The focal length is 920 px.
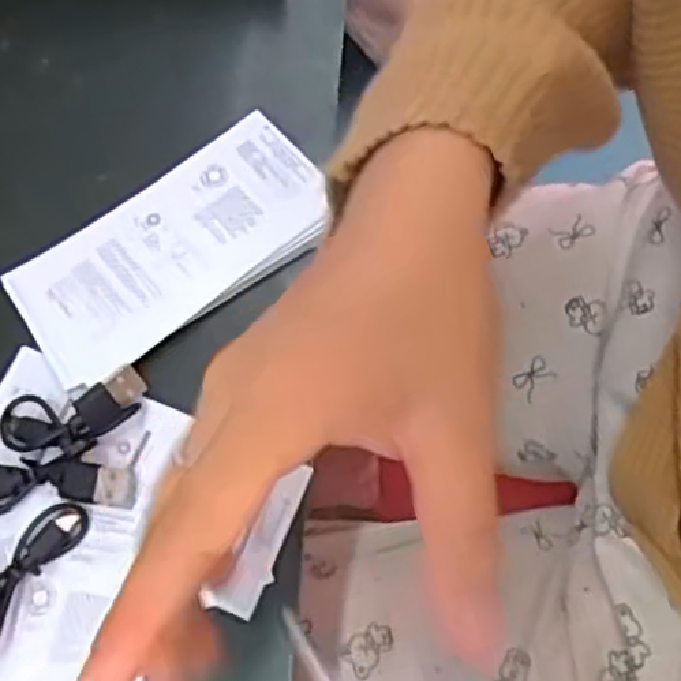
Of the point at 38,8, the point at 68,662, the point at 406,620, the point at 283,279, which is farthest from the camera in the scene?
the point at 406,620

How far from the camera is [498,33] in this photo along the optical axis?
28.1 centimetres

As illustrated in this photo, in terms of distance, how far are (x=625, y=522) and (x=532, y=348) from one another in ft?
0.348

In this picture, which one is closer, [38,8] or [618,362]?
[38,8]

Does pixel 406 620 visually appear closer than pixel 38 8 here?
No

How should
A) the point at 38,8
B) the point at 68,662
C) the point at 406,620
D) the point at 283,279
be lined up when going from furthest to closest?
1. the point at 406,620
2. the point at 38,8
3. the point at 283,279
4. the point at 68,662

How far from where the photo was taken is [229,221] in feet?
1.174

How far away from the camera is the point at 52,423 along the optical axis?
1.090 ft

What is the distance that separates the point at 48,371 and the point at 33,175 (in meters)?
0.085

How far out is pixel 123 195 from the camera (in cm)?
36.3

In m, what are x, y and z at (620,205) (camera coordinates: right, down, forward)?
(0.154, -0.076, 0.515)

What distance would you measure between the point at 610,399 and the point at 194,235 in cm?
22.6

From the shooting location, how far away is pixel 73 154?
372mm

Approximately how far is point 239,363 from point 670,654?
27.3 cm

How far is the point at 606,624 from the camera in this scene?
0.428 meters

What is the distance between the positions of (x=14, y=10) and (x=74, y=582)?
25.1 cm

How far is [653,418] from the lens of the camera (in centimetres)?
43.0

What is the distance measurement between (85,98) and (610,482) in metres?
0.296

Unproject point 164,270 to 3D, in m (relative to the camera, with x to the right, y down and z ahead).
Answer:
(-0.068, -0.027, 0.352)

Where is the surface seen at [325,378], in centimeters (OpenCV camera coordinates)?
(-0.4, 0.8, 21.4)

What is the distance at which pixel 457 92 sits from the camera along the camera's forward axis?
26.7 cm

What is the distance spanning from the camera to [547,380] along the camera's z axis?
0.504 meters
